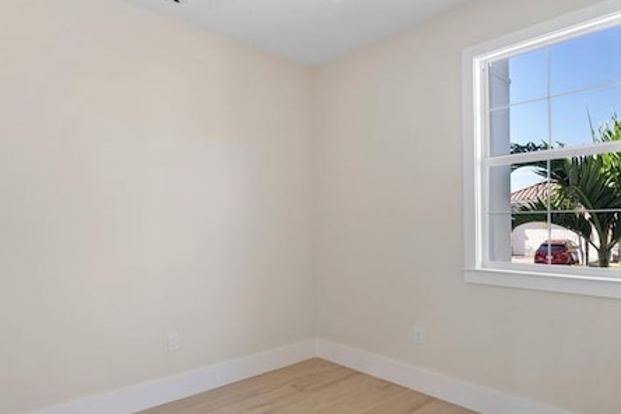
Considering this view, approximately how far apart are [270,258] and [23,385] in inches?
77.8

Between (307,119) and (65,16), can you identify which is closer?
(65,16)

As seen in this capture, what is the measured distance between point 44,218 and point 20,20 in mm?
1162

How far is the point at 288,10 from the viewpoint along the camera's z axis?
2.98m

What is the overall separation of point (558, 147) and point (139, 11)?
291 centimetres

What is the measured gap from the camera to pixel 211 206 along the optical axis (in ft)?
10.6

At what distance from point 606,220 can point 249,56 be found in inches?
111

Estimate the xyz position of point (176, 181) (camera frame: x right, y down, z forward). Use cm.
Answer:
(-100, -19, 305)

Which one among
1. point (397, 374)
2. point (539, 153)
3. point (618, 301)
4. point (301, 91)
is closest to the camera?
point (618, 301)

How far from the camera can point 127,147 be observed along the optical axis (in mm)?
2794

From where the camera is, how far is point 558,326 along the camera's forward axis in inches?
97.0

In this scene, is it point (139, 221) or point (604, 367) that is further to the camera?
point (139, 221)

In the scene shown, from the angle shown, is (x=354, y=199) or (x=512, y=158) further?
(x=354, y=199)

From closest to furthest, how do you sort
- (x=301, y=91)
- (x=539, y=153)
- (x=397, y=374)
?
1. (x=539, y=153)
2. (x=397, y=374)
3. (x=301, y=91)

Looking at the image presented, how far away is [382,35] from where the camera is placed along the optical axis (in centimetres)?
341

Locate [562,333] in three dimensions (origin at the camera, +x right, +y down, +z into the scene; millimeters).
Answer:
(1476, 746, 2446)

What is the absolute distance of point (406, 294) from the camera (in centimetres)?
324

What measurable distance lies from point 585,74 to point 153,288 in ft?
10.1

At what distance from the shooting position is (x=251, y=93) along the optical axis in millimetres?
3549

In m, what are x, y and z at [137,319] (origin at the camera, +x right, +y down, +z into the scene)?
(-1.21, 0.79, 2.78)

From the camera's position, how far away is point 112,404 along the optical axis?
8.55 ft

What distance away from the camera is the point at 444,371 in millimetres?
2961

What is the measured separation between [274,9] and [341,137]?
4.13 feet
